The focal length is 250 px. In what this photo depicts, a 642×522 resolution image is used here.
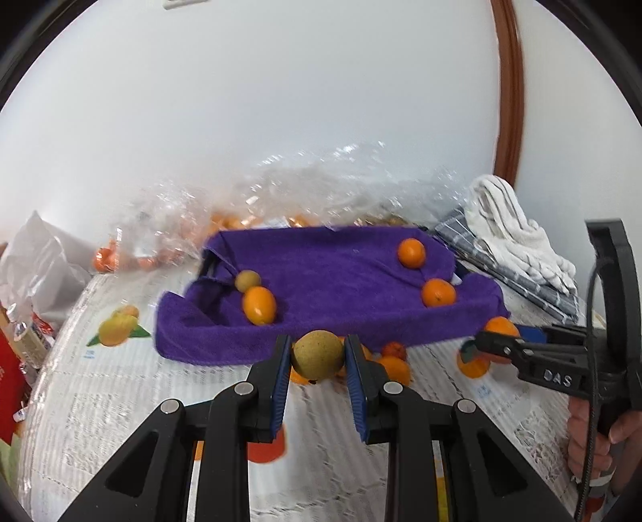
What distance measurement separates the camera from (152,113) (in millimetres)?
285

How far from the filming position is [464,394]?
0.550 ft

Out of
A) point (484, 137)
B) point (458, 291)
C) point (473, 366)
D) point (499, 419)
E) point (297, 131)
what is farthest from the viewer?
point (484, 137)

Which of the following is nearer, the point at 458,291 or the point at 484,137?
the point at 458,291

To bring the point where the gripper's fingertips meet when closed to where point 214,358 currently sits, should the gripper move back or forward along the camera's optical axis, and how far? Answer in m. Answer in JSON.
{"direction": "forward", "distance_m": 0.053}

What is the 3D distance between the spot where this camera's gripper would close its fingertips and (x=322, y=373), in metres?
0.021

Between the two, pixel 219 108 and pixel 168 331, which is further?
pixel 219 108

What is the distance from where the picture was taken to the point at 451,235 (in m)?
0.388

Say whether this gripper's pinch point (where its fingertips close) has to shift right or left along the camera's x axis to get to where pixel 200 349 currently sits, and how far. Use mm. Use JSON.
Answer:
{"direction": "left", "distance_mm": 93}

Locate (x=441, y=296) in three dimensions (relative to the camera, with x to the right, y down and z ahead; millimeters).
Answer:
(134, 19, 243)

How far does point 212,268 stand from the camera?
277 mm

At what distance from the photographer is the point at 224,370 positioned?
7.35 inches

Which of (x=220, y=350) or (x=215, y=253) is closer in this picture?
(x=220, y=350)

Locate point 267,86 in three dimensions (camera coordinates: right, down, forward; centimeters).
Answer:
(-8.6, -33.0, 32.3)

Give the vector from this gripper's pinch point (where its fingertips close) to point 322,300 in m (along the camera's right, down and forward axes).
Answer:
(0.006, -0.011, 0.136)

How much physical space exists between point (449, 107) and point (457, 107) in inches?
1.15

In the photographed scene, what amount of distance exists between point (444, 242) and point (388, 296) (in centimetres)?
21.9

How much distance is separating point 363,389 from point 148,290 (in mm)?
301

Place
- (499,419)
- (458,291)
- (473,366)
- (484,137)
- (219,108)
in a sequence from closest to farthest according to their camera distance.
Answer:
(499,419) < (473,366) < (458,291) < (219,108) < (484,137)

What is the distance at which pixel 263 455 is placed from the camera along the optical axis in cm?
12.8

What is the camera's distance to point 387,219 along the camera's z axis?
1.367 feet

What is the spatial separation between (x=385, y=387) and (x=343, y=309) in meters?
0.181

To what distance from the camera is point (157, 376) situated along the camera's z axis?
0.553 ft

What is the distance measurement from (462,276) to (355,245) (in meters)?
0.166

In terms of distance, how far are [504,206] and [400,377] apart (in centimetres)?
38.0

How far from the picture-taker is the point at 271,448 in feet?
0.439

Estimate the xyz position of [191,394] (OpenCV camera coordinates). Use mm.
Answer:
(-99, 90, 161)
